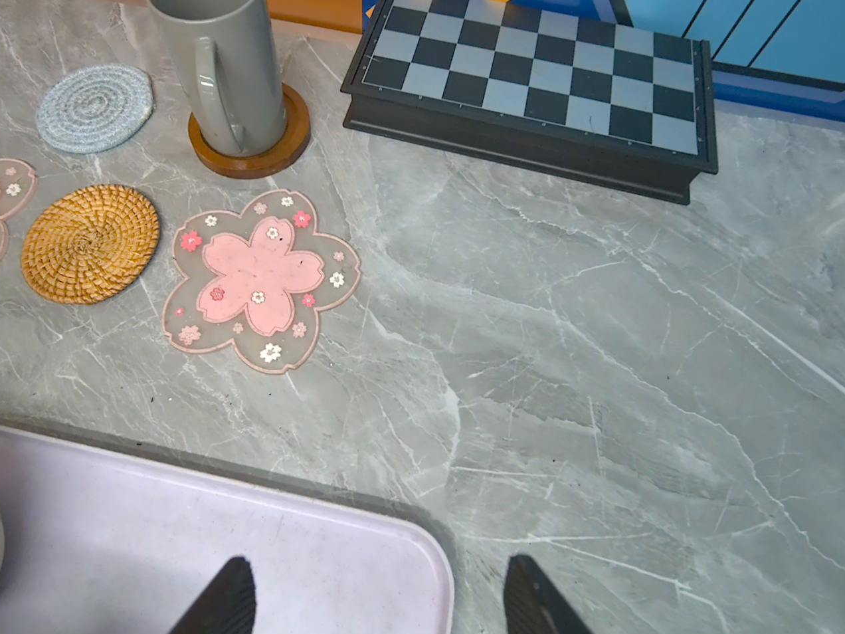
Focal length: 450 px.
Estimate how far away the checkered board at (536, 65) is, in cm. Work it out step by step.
True span ≈ 30.2 cm
Opposite edges: (372, 31), (702, 100)
Span in pixels = √((702 - 372)² + (100 - 31)²) = 337 px
Depth = focal length × true span / span in pixels = 450 × 30.2 / 337 = 40.3 cm
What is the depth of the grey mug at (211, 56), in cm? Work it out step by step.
True span ≈ 7.1 cm
Opposite edges: (177, 70), (271, 32)
Span in pixels = √((271 - 177)² + (70 - 32)²) = 101 px
Depth = focal length × true span / span in pixels = 450 × 7.1 / 101 = 31.6 cm
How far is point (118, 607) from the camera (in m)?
0.264
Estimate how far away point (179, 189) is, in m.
0.392
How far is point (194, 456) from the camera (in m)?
0.302
